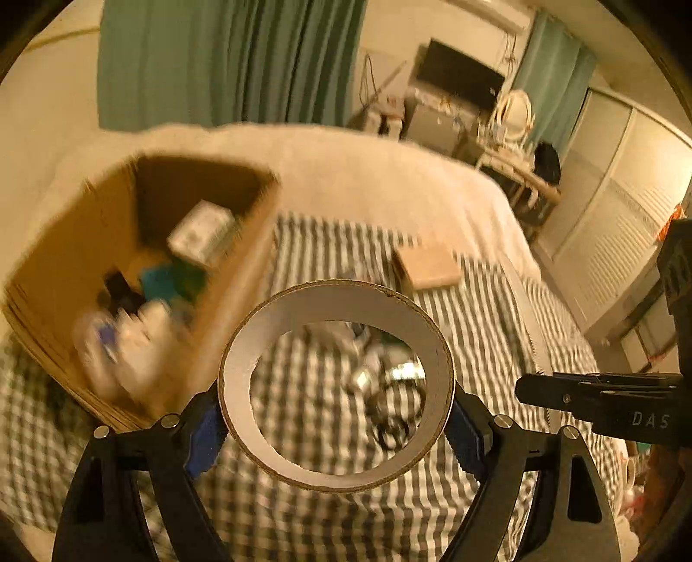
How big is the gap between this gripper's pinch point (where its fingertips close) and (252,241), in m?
0.138

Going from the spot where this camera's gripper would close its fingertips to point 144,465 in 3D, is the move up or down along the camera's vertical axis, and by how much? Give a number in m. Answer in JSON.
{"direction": "down", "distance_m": 0.019}

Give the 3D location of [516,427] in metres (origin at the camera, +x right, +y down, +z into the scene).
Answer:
(0.059, 0.043, 0.065)

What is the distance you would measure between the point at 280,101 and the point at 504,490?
243.7cm

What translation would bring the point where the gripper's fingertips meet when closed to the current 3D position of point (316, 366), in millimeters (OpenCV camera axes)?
(-21, 41, 151)

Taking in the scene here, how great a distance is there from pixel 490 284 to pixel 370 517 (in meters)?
0.413

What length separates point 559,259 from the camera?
1.788 meters

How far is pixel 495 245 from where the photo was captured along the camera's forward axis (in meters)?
0.501

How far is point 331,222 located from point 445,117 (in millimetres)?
1777

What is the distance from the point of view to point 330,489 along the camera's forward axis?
0.071m

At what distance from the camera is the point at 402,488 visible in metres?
0.211

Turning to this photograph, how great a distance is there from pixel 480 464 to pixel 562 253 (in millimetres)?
2664

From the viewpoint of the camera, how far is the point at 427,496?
0.205m

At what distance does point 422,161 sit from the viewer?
0.568 meters

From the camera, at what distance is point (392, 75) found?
1.536 metres

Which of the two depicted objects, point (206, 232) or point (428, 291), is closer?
point (206, 232)

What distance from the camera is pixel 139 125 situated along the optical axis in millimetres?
776

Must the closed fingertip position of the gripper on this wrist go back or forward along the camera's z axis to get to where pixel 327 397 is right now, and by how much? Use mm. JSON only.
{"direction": "forward", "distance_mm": 131}

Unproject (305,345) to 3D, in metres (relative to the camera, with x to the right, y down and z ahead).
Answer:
(-0.034, 0.055, 0.295)

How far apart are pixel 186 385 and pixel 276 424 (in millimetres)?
130

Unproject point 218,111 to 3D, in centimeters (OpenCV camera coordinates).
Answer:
(-87.6, -137.8, 149.9)

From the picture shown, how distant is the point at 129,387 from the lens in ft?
0.514

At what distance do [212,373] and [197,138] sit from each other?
59.6 centimetres

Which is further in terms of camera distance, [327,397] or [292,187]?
[292,187]

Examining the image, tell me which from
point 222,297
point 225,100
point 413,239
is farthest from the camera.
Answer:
point 225,100

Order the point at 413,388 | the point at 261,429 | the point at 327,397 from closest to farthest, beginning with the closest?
1. the point at 261,429
2. the point at 327,397
3. the point at 413,388

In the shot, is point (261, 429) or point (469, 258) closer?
point (261, 429)
